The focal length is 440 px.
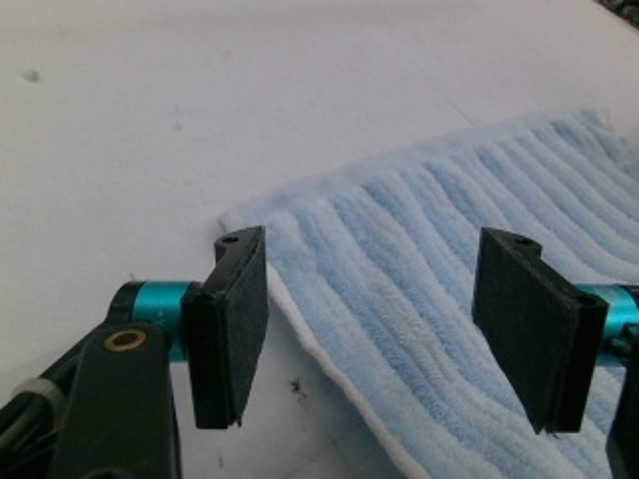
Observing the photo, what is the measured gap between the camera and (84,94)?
17.2cm

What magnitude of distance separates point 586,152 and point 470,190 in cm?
10.5

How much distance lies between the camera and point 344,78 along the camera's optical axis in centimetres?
22.9

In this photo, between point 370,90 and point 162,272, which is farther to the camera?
point 370,90

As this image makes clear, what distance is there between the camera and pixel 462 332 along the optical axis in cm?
15.0

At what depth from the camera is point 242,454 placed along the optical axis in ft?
0.361

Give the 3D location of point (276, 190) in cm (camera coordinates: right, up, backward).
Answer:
(-1.6, 1.9, -16.8)

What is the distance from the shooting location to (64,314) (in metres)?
0.120

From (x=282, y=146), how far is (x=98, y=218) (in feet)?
0.254

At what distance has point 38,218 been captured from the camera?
0.135 m

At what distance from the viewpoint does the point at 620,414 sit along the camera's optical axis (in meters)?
0.067

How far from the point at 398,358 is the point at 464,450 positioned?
0.032 meters

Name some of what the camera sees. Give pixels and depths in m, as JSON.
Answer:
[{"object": "towel", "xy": [466, 260], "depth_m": 0.171}, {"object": "bare mat", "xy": [106, 150], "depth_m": 0.158}]

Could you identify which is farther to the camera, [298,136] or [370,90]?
[370,90]

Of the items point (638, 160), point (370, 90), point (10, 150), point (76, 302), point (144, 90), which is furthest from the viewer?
point (638, 160)

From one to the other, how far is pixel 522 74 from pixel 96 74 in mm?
260

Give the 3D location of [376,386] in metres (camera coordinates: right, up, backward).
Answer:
(0.017, -0.044, -0.130)

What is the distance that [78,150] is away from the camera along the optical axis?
154 mm
